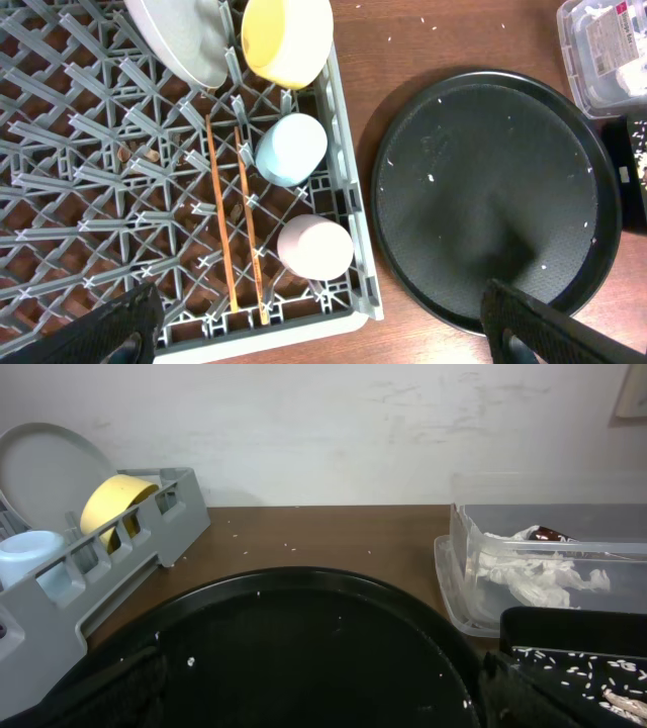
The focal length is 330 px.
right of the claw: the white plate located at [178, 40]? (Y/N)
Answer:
N
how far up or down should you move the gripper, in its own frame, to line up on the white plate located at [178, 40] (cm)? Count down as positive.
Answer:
-5.6
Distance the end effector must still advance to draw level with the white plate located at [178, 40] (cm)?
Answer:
27.5
